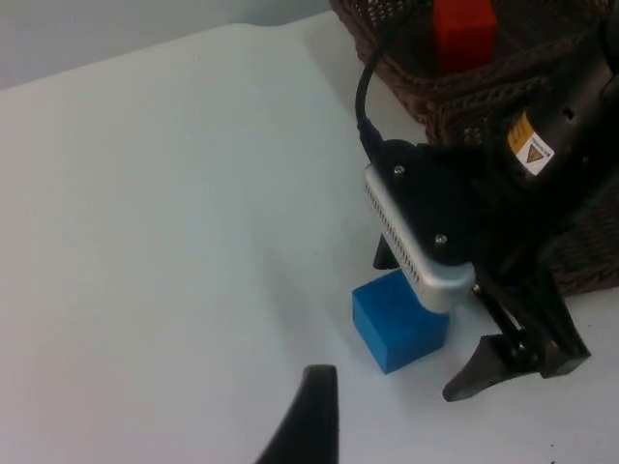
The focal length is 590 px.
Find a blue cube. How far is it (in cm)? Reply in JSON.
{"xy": [397, 323], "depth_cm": 39.7}
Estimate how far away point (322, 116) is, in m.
0.586
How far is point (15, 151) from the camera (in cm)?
58.8
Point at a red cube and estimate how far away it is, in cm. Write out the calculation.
Location: (463, 25)
Opposite edges: (433, 36), (495, 36)
Size in pixels = 495 - 433 = 62 px
Physical size ≈ 5.5 cm
Depth = focal length × physical size / size in pixels = 590 × 5.5 / 62 = 52.3 cm
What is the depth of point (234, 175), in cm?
55.0
